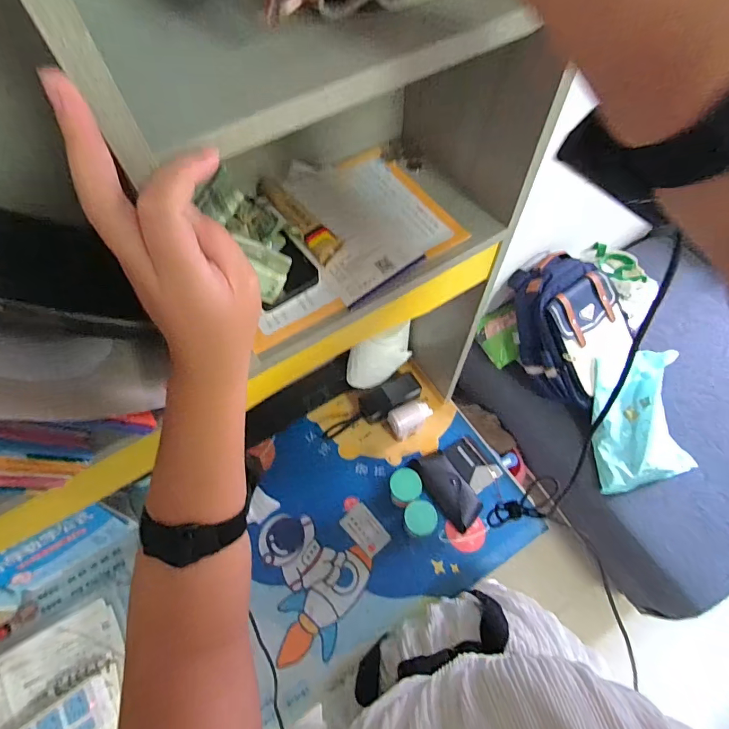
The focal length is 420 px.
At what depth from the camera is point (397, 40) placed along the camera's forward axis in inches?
10.40

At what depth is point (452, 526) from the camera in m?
0.79

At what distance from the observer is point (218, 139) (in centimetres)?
21.6

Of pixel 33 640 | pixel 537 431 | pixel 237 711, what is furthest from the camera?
pixel 537 431

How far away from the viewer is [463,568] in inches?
30.28

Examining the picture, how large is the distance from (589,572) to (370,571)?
0.95 meters

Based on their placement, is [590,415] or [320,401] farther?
[590,415]

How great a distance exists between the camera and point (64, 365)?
30.3 cm

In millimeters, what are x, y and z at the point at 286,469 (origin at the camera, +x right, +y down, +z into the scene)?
(-158, 213, 854)

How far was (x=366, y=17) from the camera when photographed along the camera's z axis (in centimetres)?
25.9

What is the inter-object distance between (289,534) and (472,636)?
0.44 metres

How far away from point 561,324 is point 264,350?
931mm

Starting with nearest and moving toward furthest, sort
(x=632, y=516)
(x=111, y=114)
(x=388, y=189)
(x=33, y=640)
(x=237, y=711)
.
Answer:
(x=111, y=114)
(x=237, y=711)
(x=388, y=189)
(x=33, y=640)
(x=632, y=516)

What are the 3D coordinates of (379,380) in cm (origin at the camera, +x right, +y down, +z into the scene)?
(3.0, 3.4, 87.2)

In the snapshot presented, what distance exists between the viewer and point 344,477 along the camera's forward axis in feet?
2.79

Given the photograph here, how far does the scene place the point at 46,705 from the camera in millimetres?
655

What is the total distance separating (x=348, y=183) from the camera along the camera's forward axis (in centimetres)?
48.3

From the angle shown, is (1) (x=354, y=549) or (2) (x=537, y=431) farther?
(2) (x=537, y=431)

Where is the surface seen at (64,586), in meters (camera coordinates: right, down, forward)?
(-0.545, 0.404, 0.765)

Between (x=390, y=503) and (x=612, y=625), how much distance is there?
1.01 m

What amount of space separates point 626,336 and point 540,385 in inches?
10.69

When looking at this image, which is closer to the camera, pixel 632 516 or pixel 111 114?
pixel 111 114

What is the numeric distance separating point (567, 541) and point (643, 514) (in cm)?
36.0
